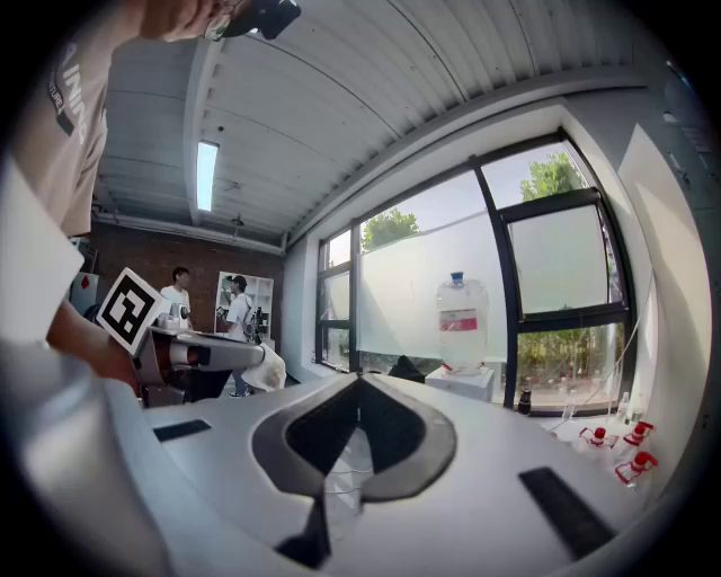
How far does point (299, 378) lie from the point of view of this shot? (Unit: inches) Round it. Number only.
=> 100
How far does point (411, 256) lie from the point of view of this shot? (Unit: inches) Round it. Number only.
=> 68
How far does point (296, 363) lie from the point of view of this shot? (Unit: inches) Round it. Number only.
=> 104
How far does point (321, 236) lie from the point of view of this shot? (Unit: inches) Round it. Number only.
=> 115
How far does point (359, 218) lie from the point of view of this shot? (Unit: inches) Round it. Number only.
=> 93
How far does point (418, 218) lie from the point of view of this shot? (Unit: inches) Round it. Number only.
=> 68
